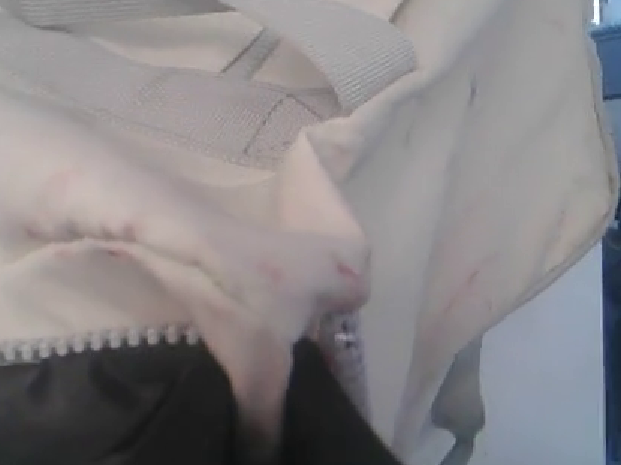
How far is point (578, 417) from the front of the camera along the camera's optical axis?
733 millimetres

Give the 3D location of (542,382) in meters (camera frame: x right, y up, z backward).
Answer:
(0.199, -0.128, -0.670)

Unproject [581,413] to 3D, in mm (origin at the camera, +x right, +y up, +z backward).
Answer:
(255, -171, -742)

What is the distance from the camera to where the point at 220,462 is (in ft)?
0.28

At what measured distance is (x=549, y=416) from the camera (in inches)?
26.67

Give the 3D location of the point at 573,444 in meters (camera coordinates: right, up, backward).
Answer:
(0.240, -0.194, -0.721)

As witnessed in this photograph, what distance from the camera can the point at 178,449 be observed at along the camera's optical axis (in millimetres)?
82

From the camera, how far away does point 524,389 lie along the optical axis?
0.64m

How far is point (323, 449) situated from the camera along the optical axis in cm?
8.4

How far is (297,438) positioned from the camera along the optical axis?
88 mm

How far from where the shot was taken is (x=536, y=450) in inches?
25.48

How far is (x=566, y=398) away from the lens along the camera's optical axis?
711 mm
